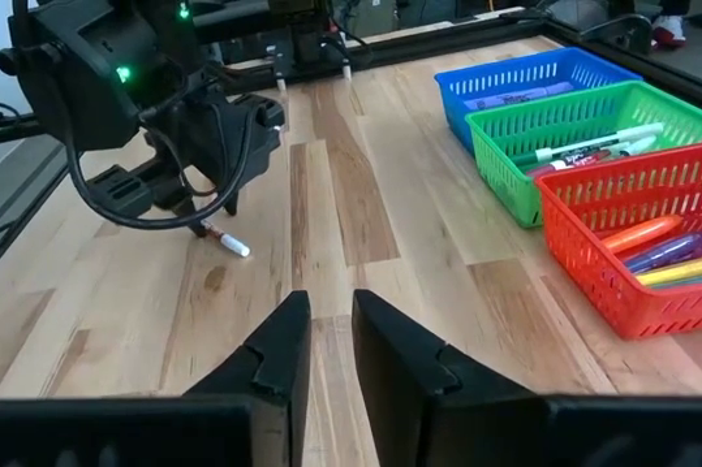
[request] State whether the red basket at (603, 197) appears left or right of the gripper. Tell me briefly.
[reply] Right, as far as I can tell.
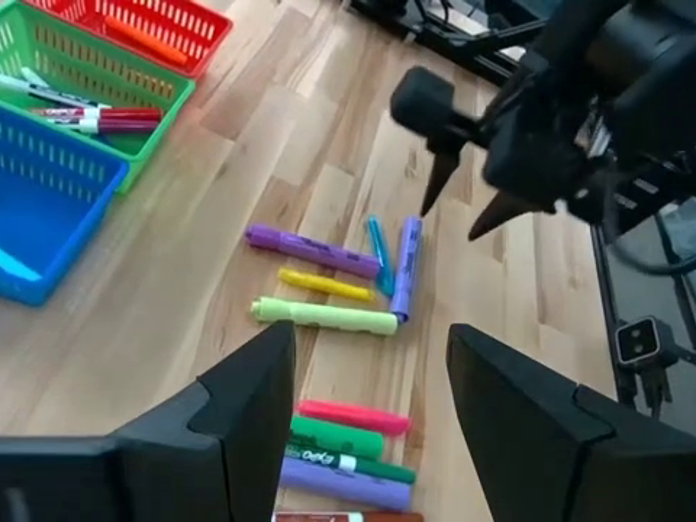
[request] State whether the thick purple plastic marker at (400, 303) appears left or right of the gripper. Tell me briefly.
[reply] Right, as far as I can tell.
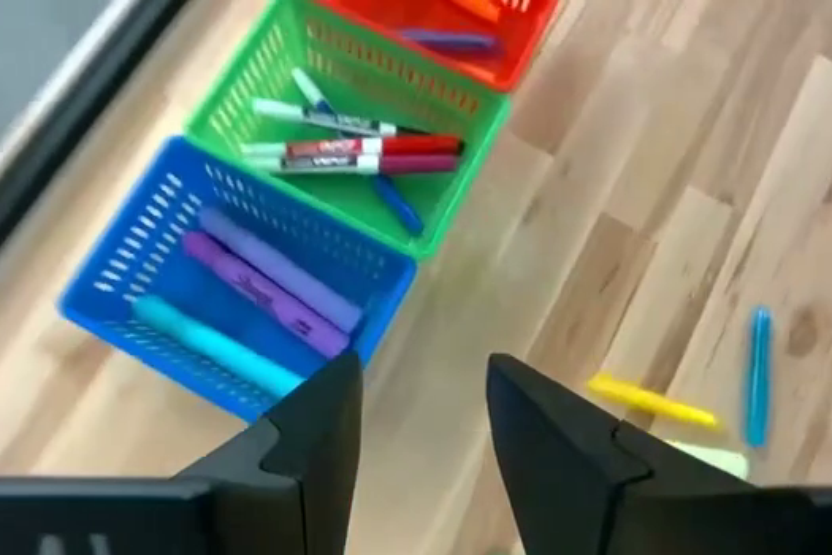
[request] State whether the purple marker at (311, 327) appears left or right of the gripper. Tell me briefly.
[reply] Left, as far as I can tell.
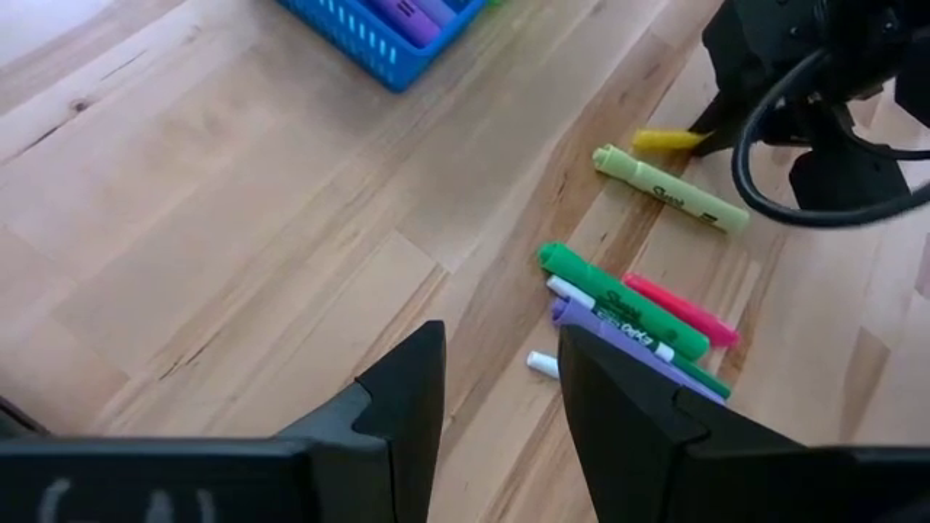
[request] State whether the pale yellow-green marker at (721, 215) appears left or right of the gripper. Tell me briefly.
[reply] Right, as far as I can tell.
